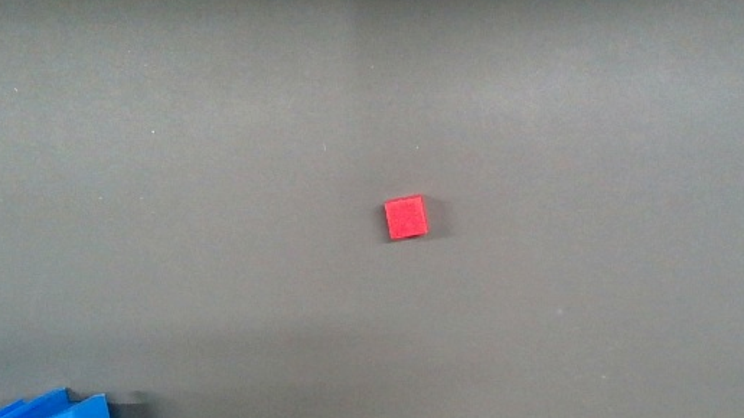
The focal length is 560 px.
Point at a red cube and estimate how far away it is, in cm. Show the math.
Pixel: (405, 216)
Endpoints: (387, 221), (426, 214)
Size in the image = √((426 - 387)² + (221 - 214)²) = 40 px
Actual size ≈ 3.8 cm
Depth = focal length × actual size / size in the image = 560 × 3.8 / 40 = 53.2 cm
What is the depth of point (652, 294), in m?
0.565
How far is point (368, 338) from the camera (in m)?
0.595
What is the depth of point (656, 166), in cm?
53.8
